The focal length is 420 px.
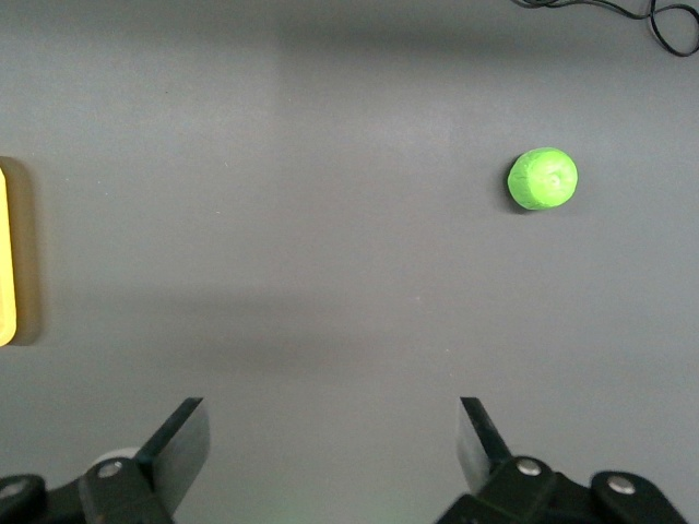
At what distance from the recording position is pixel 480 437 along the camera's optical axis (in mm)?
121

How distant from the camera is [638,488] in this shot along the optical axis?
9.3 cm

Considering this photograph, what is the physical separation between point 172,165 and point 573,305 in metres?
0.57

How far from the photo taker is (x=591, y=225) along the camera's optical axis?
0.55 meters

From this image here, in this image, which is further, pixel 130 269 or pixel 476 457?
pixel 130 269

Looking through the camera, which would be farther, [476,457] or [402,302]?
[402,302]

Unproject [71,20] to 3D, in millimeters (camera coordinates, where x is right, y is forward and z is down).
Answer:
(-346, 517, -301)

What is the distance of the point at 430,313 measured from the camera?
0.57 m

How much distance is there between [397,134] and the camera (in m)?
0.54

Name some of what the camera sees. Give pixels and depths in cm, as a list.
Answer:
- apple (543, 178): 47.5 cm

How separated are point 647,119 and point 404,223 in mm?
330

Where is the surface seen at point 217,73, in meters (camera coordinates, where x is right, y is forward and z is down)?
(-0.168, 0.525, -0.238)

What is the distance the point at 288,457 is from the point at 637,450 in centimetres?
50.6

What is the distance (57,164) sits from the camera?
54.7 centimetres

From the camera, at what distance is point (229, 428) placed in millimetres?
610

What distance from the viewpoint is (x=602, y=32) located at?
1.675ft

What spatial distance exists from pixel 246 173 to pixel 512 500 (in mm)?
514

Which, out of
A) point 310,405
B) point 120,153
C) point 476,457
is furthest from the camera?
point 310,405
